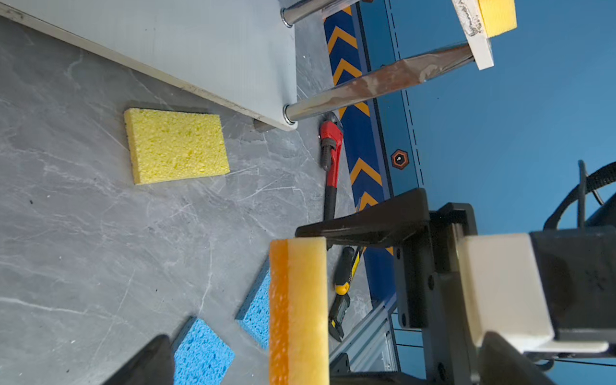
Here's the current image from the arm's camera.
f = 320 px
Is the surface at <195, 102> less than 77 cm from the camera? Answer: Yes.
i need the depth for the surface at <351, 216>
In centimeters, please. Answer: 20.2 cm from the camera.
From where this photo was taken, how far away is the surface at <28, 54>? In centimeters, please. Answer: It's 29.9 cm away.
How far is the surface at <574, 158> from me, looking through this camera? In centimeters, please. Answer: Approximately 56.0 cm.
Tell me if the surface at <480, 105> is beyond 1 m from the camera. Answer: No.
